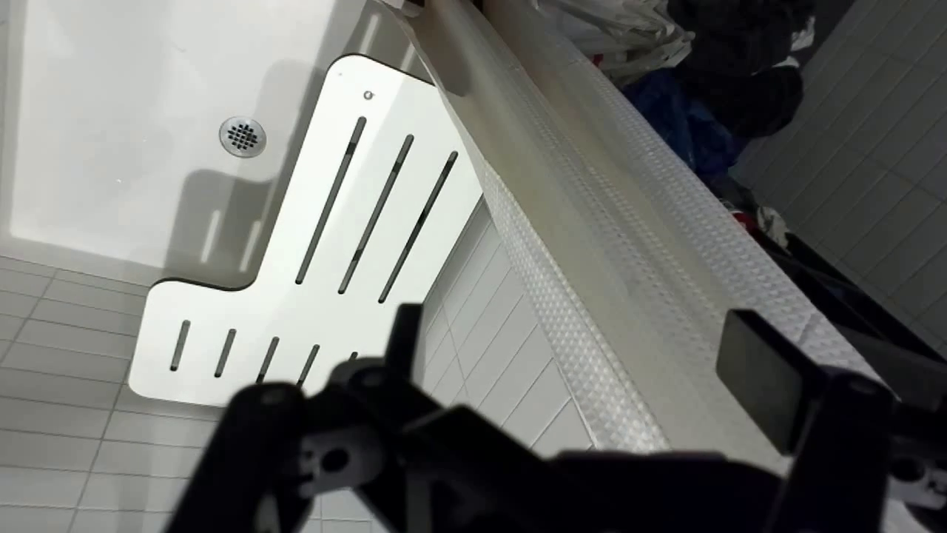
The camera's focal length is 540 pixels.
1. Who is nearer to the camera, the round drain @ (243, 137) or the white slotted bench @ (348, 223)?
Looks like the white slotted bench.
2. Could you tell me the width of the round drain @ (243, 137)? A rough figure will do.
Just about 4 inches.
